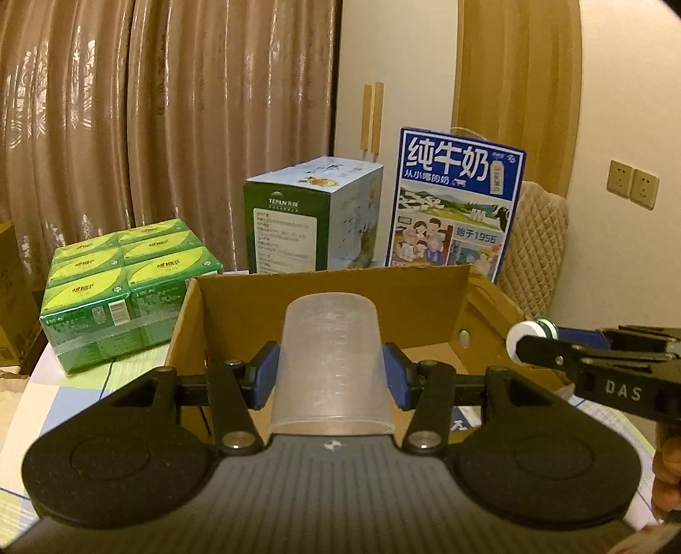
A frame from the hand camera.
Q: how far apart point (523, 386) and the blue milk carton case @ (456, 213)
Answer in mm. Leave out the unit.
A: 499
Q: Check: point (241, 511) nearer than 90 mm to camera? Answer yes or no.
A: Yes
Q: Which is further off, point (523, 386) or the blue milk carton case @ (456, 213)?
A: blue milk carton case @ (456, 213)
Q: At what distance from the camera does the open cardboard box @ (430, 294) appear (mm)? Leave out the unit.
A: 378
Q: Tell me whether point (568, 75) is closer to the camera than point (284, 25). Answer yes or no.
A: Yes
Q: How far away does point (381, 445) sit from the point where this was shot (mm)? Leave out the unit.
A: 59
